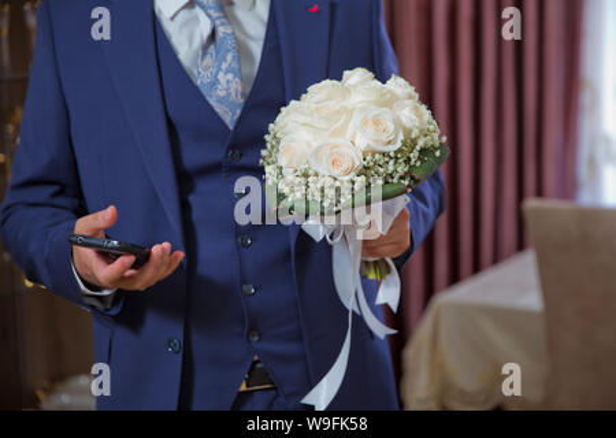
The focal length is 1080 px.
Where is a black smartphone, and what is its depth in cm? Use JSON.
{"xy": [112, 248], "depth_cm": 138.3}
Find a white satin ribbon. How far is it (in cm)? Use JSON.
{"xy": [353, 289], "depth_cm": 157.0}
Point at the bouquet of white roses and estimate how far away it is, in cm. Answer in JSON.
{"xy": [347, 178], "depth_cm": 139.8}
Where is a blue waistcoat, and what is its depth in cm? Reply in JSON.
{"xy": [225, 247], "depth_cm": 157.6}
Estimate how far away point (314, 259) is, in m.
1.64
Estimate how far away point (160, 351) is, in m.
1.58
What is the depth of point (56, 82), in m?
1.55
